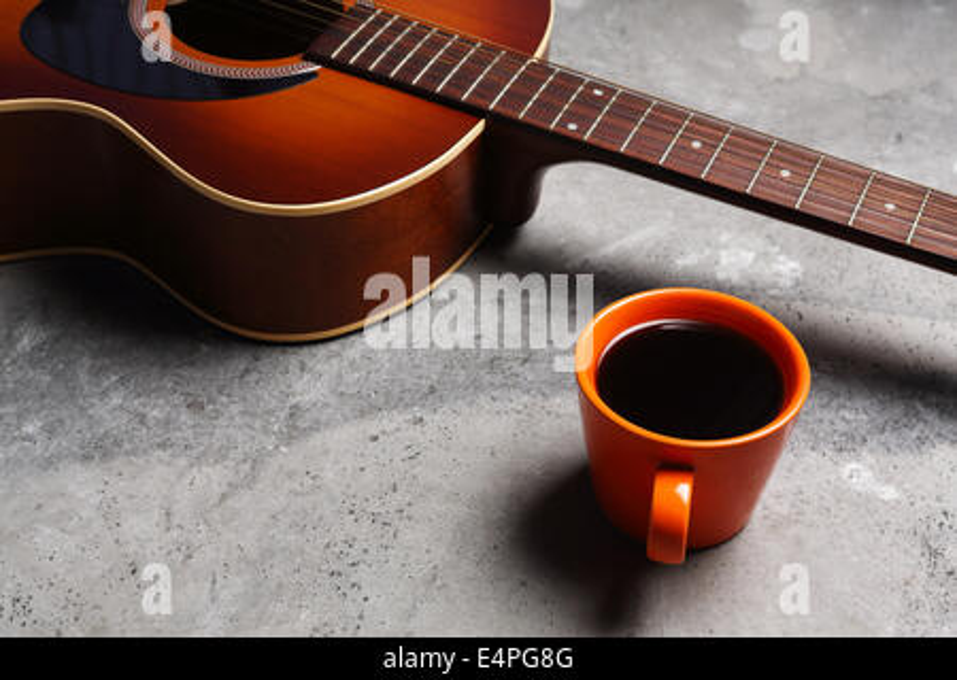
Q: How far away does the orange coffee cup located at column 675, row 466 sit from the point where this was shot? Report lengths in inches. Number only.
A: 23.1
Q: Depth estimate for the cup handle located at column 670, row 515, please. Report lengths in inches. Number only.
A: 22.7
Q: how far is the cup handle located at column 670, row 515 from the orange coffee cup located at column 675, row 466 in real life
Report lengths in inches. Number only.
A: 0.8
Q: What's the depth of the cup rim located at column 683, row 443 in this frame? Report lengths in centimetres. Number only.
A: 57.6
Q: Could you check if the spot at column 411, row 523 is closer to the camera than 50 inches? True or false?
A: True.
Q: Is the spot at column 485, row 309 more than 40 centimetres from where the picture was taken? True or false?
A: True.
